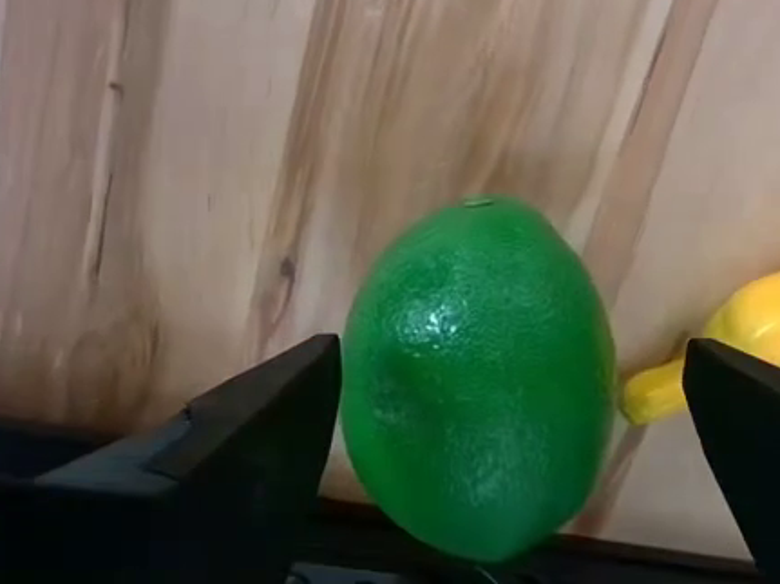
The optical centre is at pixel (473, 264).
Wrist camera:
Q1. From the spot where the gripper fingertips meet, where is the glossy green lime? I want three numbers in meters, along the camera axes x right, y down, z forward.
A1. (-0.009, -0.003, 0.009)

